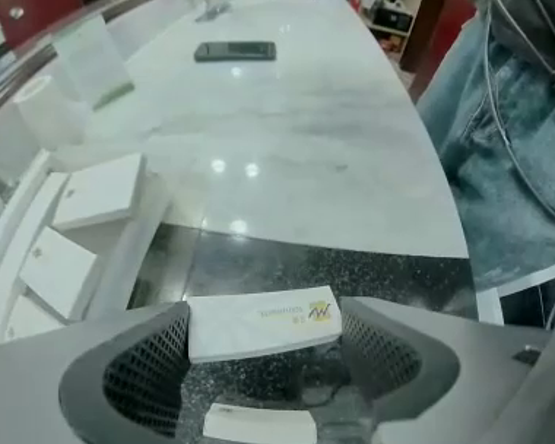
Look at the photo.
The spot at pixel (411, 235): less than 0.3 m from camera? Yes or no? Yes
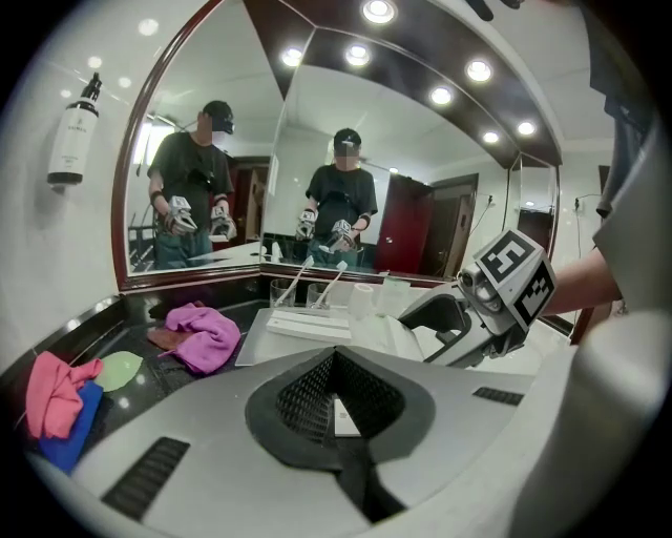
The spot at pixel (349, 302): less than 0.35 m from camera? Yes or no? No
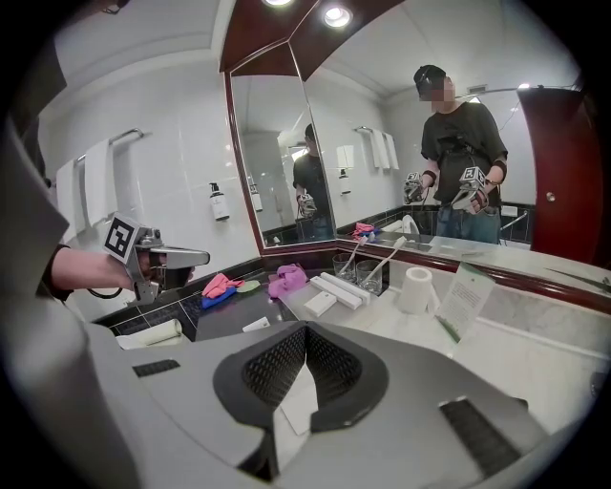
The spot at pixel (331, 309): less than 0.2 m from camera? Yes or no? No
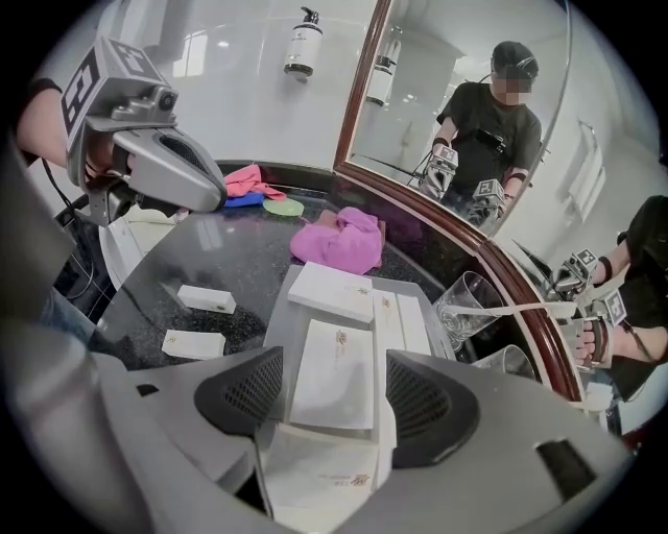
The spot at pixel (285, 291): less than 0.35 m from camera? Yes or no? Yes
